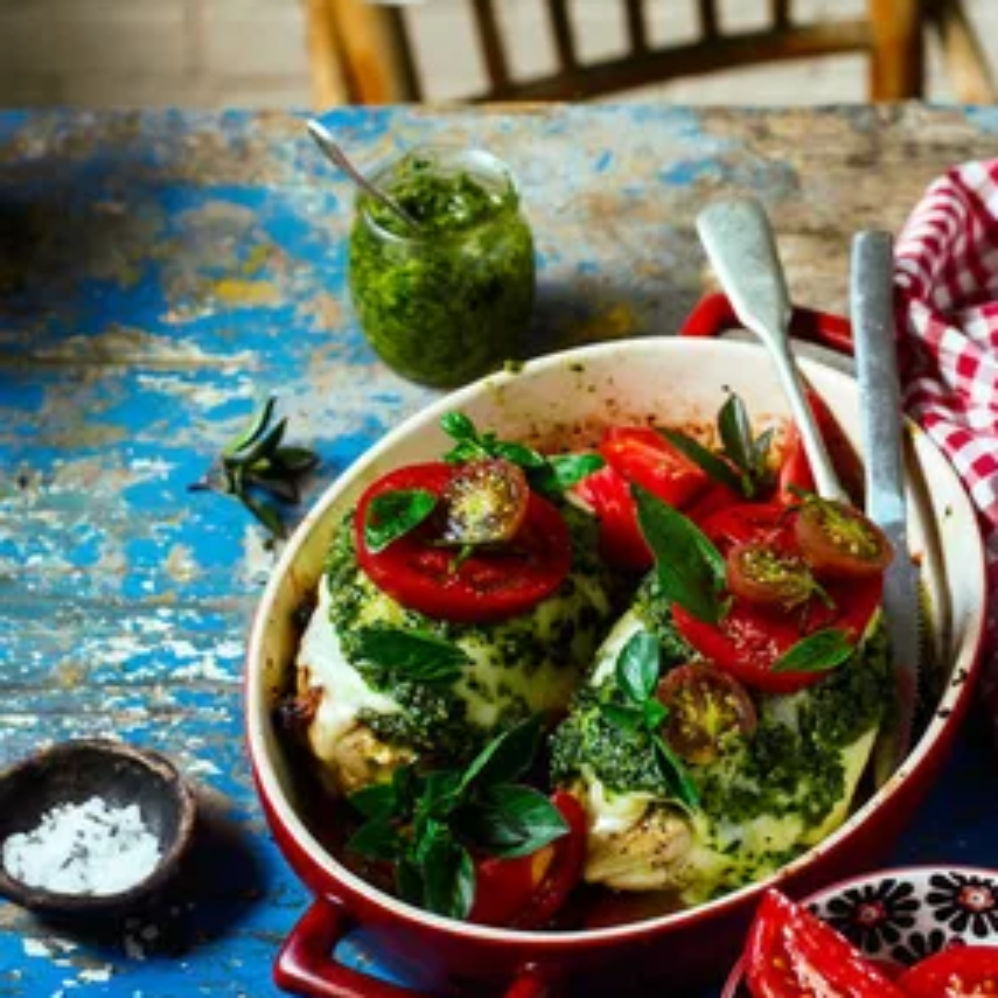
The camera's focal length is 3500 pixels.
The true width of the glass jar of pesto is 6.9 centimeters.
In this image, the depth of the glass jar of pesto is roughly 130.5 centimeters.
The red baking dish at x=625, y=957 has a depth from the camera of 106.2 centimeters.
